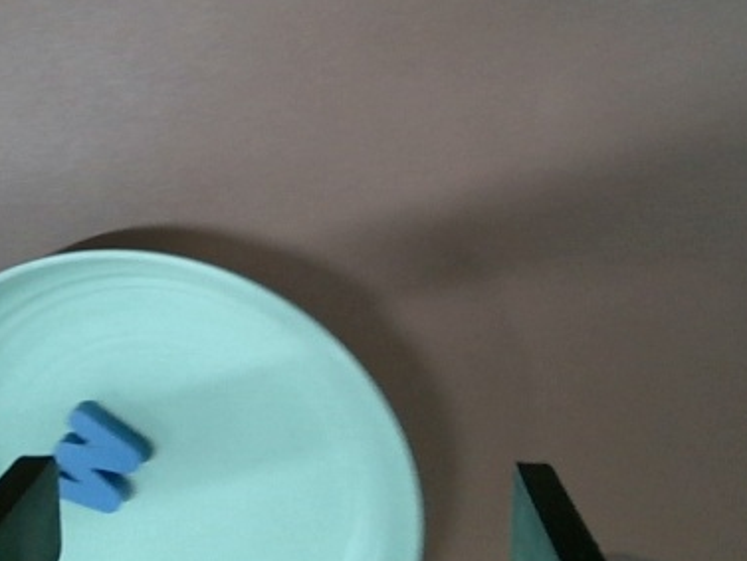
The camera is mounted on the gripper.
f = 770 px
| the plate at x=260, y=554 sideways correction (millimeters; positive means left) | 19 |
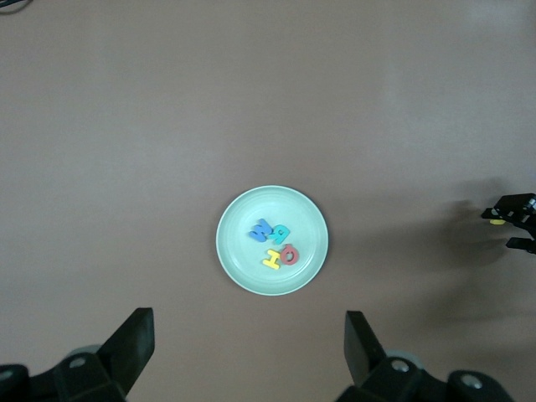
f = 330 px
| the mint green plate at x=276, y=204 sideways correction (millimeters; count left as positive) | -21 |
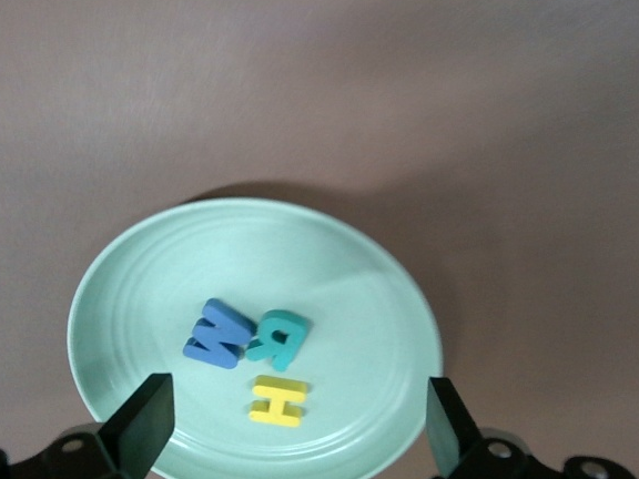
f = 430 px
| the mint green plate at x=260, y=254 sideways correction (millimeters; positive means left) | 26 |
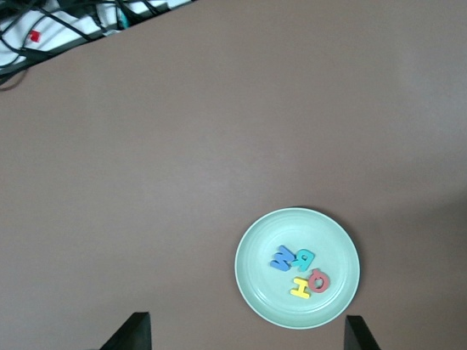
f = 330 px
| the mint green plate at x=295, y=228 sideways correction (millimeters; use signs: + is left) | -53 |
